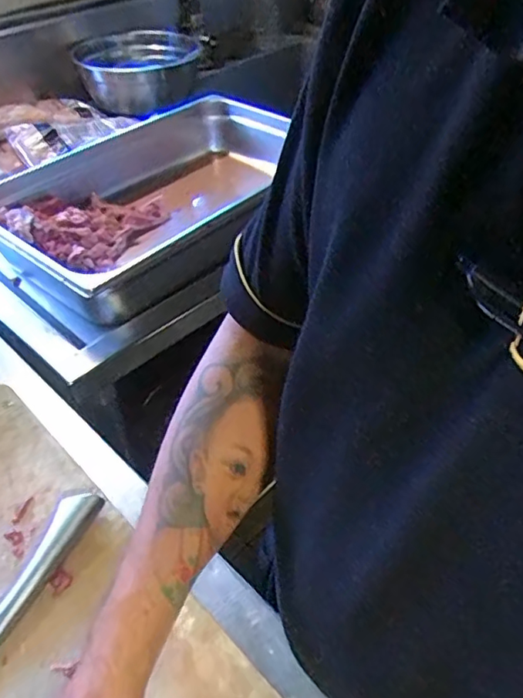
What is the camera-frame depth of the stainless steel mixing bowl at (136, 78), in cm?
118.2
